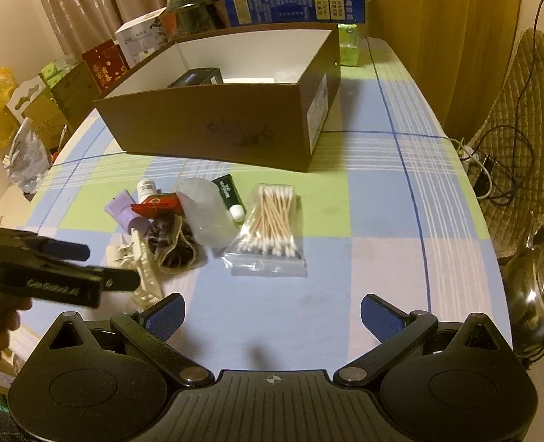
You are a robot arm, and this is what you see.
Input: which is nearer, pixel x=60, y=293 or pixel x=190, y=222
Tell me briefly.
Output: That would be pixel x=60, y=293.
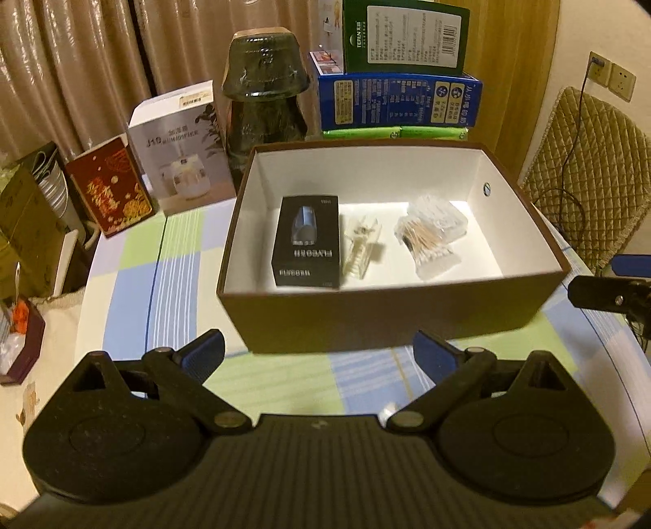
Input: which is nearer, pixel x=273, y=328 or pixel x=423, y=81
Tell me briefly.
Output: That would be pixel x=273, y=328.
